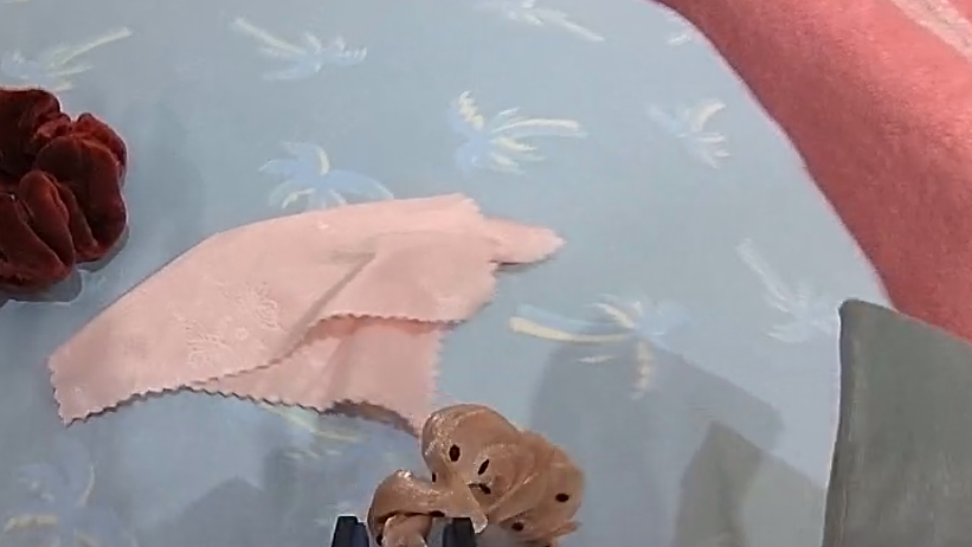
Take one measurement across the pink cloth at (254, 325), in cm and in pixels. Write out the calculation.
Actual span ≈ 11.3 cm
Endpoints: (64, 343), (482, 305)
Span in the image = √((482 − 64)² + (343 − 305)²) = 420 px
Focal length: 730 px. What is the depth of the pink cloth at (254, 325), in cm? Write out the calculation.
Distance = focal length × actual span ÷ span in the image = 730 × 11.3 ÷ 420 = 19.6 cm
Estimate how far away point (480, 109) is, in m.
0.256
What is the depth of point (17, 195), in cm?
16.9
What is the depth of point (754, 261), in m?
0.244
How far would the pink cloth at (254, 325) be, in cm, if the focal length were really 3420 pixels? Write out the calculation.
Distance = focal length × actual span ÷ span in the image = 3420 × 11.3 ÷ 420 = 92.0 cm
